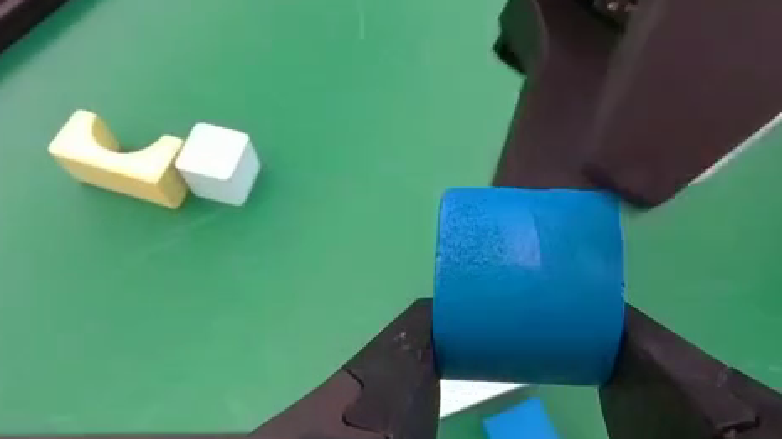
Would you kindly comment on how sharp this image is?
The image is somewhat soft, with the dark parts at the upper right looking especially blurry.

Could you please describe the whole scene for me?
A blue block with a rounded look is held between the dark jaws of a gripper above a green surface. To the left, a yellow block with a curved cutout sits against a white cube. Part of another blue object and something white can be seen near the bottom edge, and a large dark shape fills the upper right.

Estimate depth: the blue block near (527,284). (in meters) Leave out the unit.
0.085

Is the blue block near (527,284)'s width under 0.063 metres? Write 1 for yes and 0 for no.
1

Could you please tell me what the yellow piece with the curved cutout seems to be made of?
It looks like painted wood, much like a toy building block.

